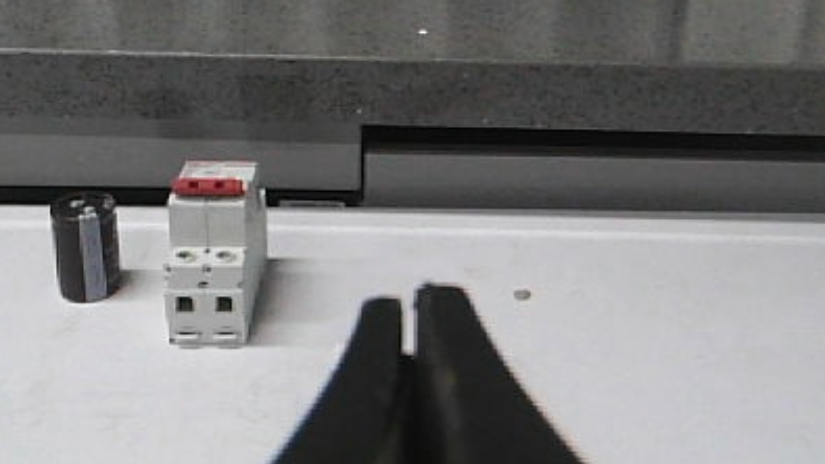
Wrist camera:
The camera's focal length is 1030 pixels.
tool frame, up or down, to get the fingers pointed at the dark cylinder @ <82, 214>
It's down.
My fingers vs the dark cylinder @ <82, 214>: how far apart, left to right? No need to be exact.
0.16 m to the left, approximately.
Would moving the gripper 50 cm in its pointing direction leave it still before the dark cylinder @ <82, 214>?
No
